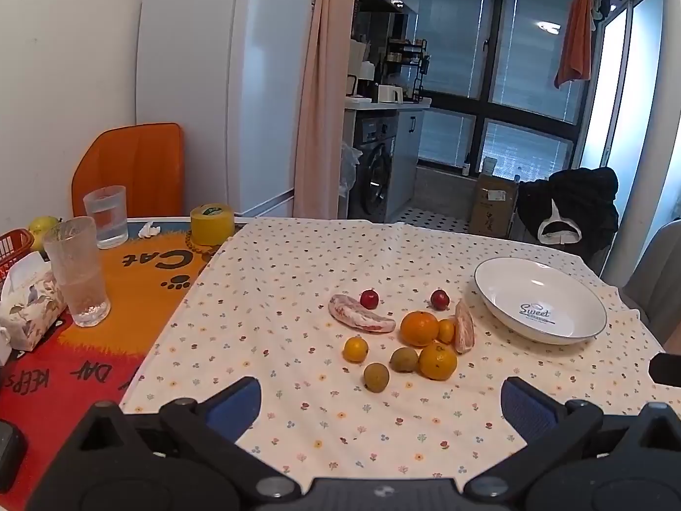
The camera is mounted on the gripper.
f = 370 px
Looking at the small smooth orange fruit at [420, 325] and the yellow tape roll, the camera sits closer to the small smooth orange fruit.
Edge to edge, the small smooth orange fruit at [420, 325] spans 4 cm.
The camera sees the white plate at a depth of 54 cm.
